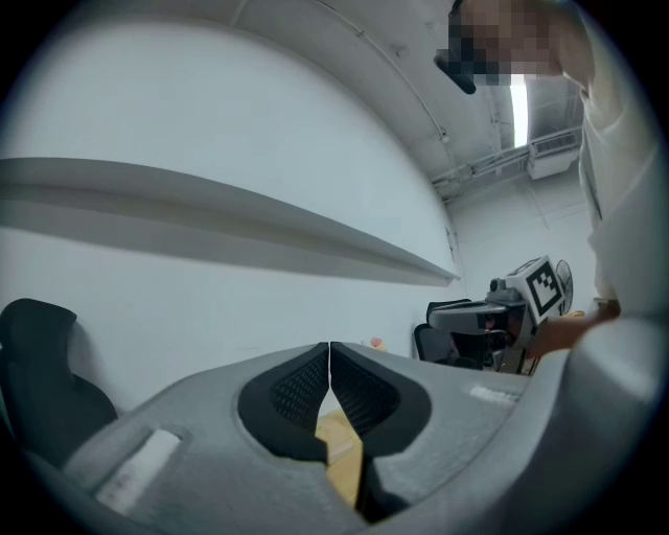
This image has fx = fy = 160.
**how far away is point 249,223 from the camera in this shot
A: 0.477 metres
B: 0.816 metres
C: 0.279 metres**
A: 0.477 metres

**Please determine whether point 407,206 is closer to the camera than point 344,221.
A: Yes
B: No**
B: No

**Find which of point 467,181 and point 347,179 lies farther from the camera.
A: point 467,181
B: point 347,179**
A: point 467,181

